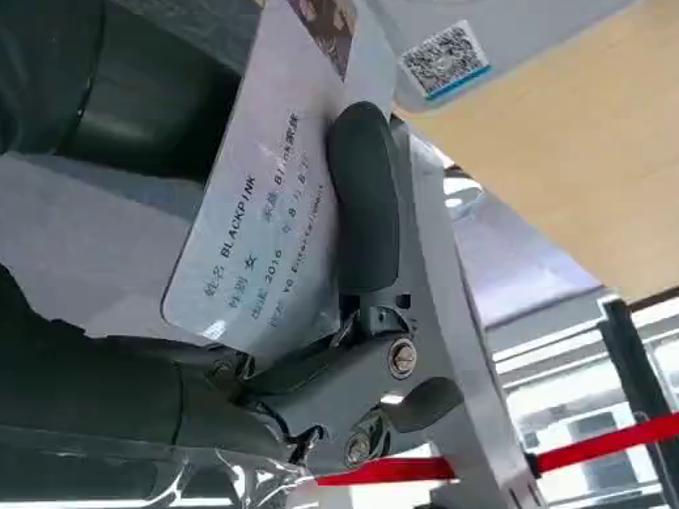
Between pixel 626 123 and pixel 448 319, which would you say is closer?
pixel 626 123

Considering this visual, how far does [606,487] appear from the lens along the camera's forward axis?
2.961 metres

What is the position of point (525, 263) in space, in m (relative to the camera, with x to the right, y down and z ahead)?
(0.804, 0.039, 2.415)

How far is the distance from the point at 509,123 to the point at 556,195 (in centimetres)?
9.5

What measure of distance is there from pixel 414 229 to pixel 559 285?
1.745 m

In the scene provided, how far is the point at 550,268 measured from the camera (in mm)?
2541

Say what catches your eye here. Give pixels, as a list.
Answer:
- card [266,200]

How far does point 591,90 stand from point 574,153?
0.170ft

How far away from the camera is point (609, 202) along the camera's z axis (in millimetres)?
341

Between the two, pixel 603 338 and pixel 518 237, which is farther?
pixel 603 338

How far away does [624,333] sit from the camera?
303.0 centimetres

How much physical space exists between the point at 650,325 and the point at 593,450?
204.1 cm

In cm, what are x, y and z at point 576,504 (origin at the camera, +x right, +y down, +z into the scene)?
(129.5, 136.6, 303.8)

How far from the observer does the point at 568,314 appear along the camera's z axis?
3.012m

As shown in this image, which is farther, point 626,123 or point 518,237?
point 518,237

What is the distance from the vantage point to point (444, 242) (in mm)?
1419

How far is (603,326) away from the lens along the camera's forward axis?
10.204 feet

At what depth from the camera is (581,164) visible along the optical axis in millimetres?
290
